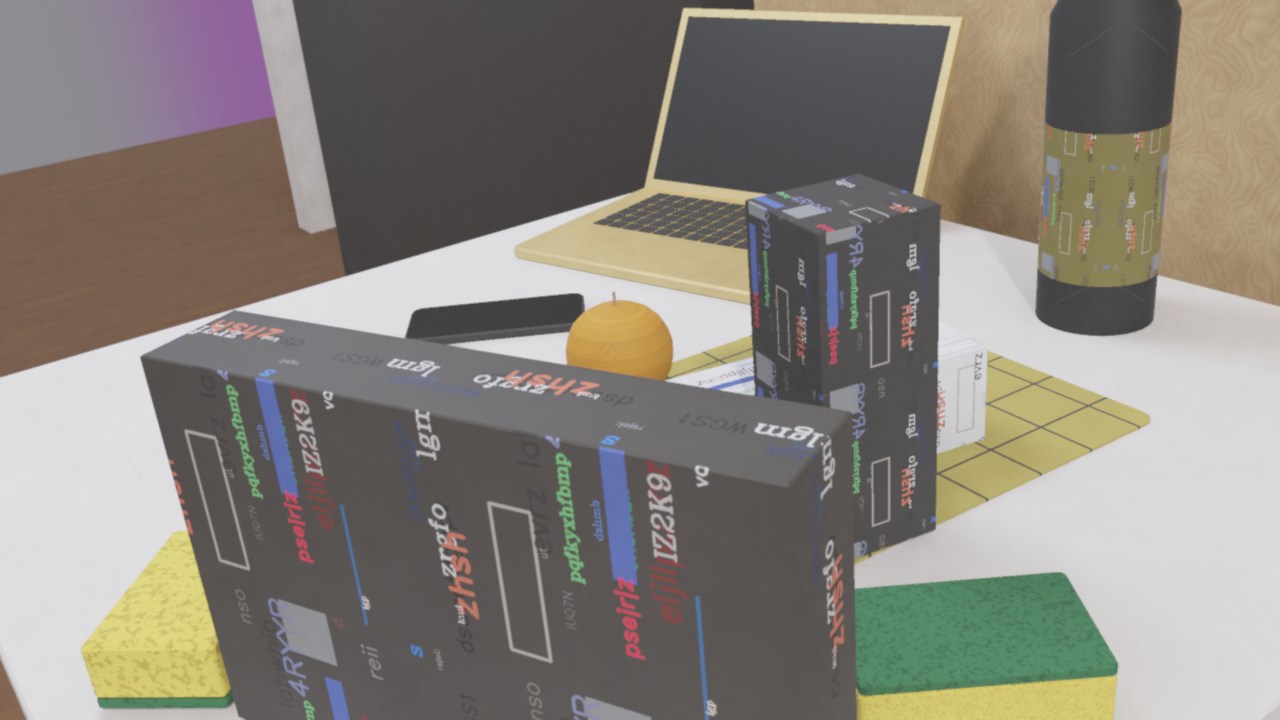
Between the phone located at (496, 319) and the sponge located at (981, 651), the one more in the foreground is the sponge.
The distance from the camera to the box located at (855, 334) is 63.6 centimetres.
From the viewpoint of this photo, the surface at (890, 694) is 54.3 centimetres away.
